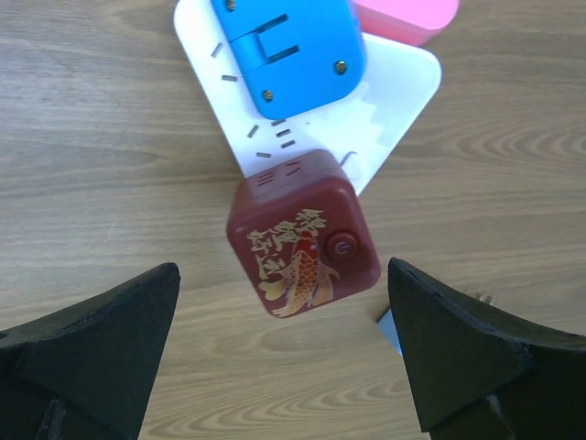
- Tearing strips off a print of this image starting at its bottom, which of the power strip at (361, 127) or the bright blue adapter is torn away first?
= the power strip
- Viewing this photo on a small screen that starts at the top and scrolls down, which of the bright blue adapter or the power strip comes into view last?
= the power strip
